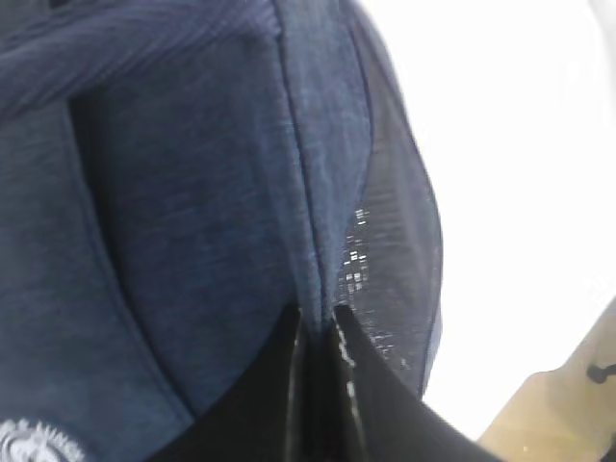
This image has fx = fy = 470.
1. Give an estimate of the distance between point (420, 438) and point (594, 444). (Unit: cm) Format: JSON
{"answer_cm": 194.2}
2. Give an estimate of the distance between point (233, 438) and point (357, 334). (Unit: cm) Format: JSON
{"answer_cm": 4.0}
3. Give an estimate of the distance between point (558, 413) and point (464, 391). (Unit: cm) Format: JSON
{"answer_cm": 137.5}
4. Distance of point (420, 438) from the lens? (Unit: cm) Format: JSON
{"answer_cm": 6.5}
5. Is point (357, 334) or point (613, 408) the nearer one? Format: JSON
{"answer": "point (357, 334)"}
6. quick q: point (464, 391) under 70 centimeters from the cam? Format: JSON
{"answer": true}
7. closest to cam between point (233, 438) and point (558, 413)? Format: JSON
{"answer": "point (233, 438)"}
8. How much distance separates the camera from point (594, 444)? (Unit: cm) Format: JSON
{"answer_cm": 159.5}
